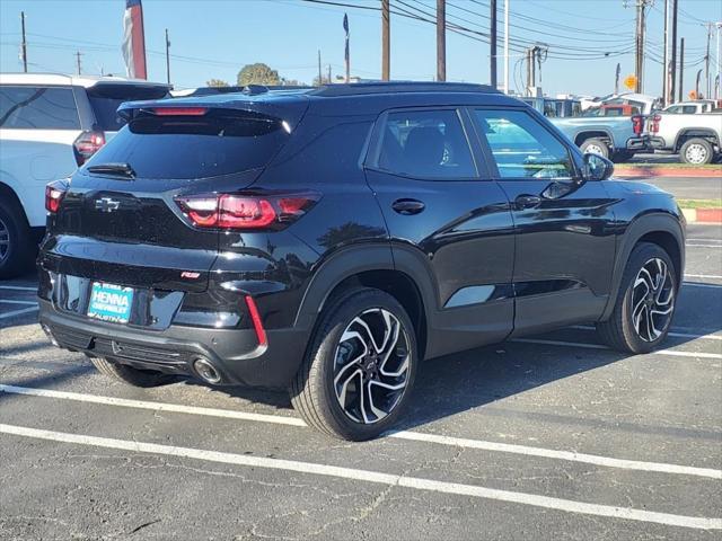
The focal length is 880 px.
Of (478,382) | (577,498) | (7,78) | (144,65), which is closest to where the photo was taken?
(577,498)

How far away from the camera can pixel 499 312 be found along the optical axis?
16.7 ft

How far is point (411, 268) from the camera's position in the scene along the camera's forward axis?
452 cm

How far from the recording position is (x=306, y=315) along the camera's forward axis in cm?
408

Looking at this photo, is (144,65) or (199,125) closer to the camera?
(199,125)

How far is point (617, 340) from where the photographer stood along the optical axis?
241 inches

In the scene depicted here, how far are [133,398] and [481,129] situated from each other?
2573mm

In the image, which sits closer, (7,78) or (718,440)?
(718,440)

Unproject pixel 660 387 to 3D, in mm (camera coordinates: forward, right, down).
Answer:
(5480, 1860, 725)

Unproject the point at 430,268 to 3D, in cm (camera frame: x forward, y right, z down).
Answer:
(462, 36, -1)

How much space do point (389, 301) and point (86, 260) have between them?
4.96 feet

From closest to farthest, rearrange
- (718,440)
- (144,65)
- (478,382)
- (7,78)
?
(718,440), (478,382), (7,78), (144,65)

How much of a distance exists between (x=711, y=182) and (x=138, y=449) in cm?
1914

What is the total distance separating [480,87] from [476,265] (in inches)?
50.2

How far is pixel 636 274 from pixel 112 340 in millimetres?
3575

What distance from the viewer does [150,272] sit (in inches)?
160

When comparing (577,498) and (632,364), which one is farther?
(632,364)

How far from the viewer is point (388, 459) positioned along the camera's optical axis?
14.0 feet

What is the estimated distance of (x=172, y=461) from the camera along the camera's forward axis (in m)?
4.23

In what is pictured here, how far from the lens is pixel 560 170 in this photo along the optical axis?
558cm

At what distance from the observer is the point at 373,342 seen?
177 inches

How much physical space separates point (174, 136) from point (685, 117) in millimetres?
23680

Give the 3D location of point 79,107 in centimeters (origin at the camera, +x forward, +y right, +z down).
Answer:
(883, -282, -163)
